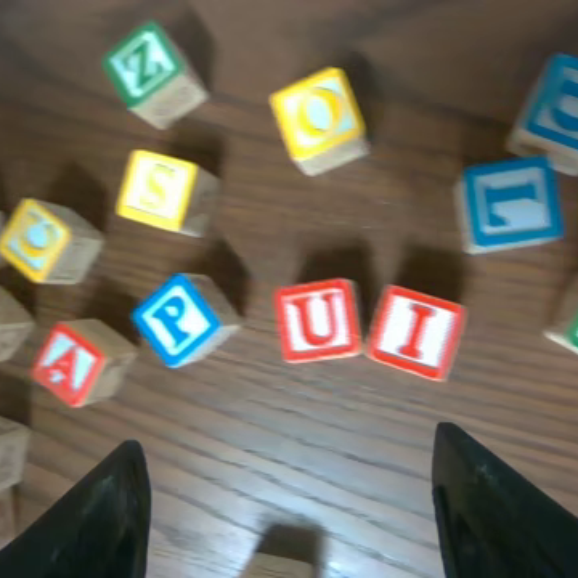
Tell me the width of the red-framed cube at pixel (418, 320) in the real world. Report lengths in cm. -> The estimated width of the red-framed cube at pixel (418, 320) is 3.2 cm.
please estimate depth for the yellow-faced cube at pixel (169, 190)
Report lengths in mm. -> The yellow-faced cube at pixel (169, 190) has a depth from the camera of 222 mm.
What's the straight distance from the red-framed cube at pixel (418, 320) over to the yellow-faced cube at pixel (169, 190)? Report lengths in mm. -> The direct distance between the red-framed cube at pixel (418, 320) and the yellow-faced cube at pixel (169, 190) works out to 116 mm.
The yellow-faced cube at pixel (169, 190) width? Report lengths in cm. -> The yellow-faced cube at pixel (169, 190) is approximately 3.9 cm in width.
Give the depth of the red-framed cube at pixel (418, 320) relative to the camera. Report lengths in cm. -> The range from the camera to the red-framed cube at pixel (418, 320) is 19.6 cm.
